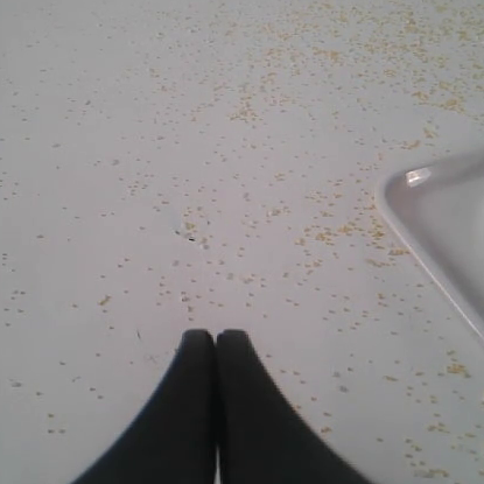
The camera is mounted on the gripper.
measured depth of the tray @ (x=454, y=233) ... 31.4 cm
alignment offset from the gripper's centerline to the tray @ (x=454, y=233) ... 13.3 cm to the right / 4.6 cm down
